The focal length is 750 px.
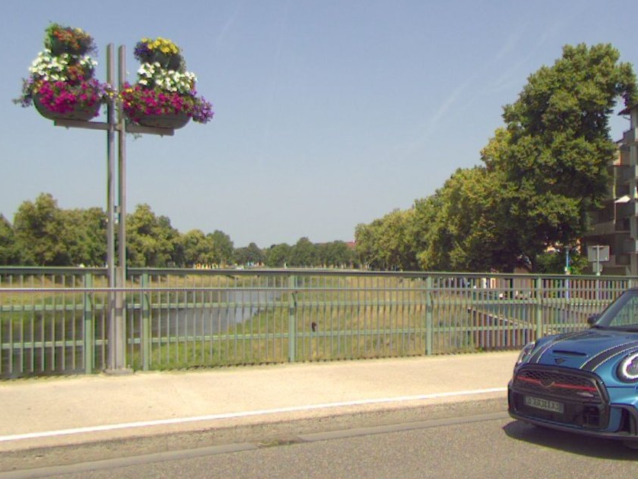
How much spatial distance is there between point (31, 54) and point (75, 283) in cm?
264

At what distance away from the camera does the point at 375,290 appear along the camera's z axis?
11507mm

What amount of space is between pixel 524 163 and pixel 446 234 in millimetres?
19274

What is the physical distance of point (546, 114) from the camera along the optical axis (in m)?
53.1

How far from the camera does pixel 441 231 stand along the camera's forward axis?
71.9 metres

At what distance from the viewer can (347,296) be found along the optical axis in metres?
11.3

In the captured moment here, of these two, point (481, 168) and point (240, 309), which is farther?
point (481, 168)

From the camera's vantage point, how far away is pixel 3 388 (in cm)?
820

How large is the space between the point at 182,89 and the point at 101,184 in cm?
154

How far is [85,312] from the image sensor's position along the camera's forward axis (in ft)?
31.0

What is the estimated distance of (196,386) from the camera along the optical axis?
27.6ft

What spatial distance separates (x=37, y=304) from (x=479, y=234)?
178ft

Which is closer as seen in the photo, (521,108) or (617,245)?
(521,108)

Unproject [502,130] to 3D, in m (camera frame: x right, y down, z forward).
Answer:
(14.83, -8.44, 60.09)

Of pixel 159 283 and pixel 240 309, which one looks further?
pixel 240 309

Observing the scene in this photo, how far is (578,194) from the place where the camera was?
52.6 metres

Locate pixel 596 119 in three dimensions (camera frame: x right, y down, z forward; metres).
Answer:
(20.31, -8.40, 54.16)

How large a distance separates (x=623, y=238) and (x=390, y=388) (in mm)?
56786

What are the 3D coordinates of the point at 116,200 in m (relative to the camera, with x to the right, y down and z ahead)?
(-2.55, -0.47, 9.65)

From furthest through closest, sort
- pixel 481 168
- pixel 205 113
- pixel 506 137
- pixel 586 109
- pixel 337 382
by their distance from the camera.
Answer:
pixel 481 168
pixel 506 137
pixel 586 109
pixel 205 113
pixel 337 382

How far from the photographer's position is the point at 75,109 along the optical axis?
925cm

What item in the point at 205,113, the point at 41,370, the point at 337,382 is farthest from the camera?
the point at 205,113

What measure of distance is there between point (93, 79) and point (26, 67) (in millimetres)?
780
